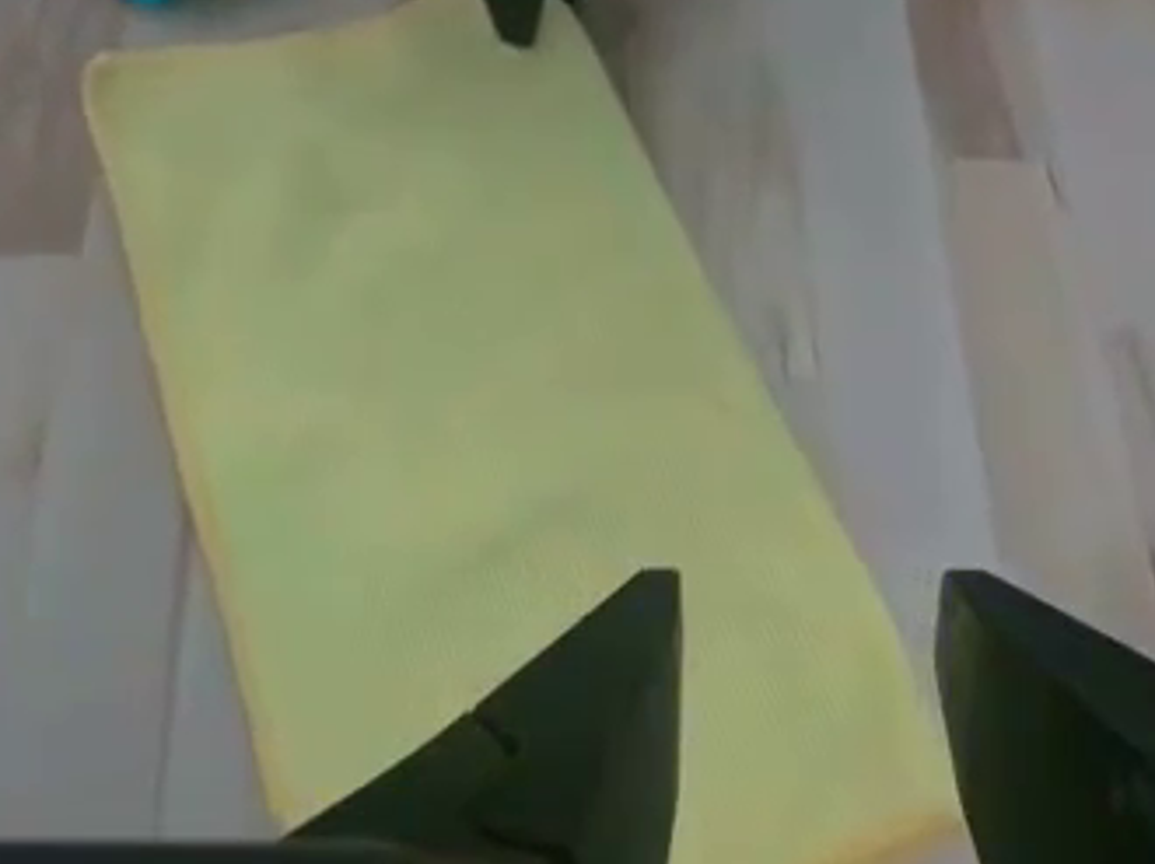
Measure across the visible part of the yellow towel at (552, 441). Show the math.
True span ~ 15.9 cm
Edges: (220, 607), (740, 348)
Span in pixels = sqrt((740 - 220)**2 + (607 - 348)**2) = 581 px
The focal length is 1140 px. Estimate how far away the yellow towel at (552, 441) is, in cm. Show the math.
Distance from the camera = focal length * true span / span in pixels = 1140 * 15.9 / 581 = 31.2 cm
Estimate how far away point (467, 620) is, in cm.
29.8
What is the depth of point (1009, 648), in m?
0.086
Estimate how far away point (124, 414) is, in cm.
31.4
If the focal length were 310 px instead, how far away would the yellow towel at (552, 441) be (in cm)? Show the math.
Distance from the camera = focal length * true span / span in pixels = 310 * 15.9 / 581 = 8.5 cm
